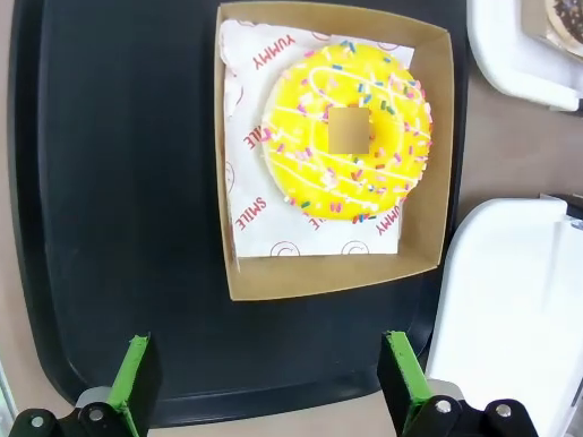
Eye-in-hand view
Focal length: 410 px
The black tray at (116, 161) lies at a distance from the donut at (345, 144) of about 0.120m.
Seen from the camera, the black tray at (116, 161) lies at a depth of 0.201m.
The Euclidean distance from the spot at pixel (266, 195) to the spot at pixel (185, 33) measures 0.100m.
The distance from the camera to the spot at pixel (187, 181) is 0.215m.
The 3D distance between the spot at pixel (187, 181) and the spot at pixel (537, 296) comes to 0.322m.
